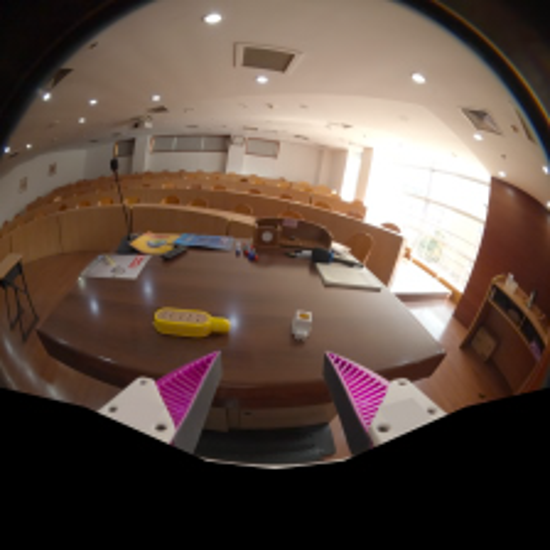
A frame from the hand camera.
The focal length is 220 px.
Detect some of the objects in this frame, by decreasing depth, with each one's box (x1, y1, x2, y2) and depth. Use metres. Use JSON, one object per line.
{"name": "wooden chair", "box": [187, 196, 209, 209], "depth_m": 3.193}
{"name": "wooden chair", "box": [233, 204, 253, 216], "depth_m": 2.965}
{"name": "wooden chair", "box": [344, 233, 373, 263], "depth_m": 2.461}
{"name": "blue magazine", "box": [174, 233, 233, 250], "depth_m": 1.000}
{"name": "black microphone", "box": [312, 248, 363, 268], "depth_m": 0.966}
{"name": "white notebook", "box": [317, 263, 383, 292], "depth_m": 0.872}
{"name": "white paper booklet", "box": [81, 255, 150, 280], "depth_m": 0.639}
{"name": "yellow bottle", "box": [152, 307, 231, 336], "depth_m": 0.429}

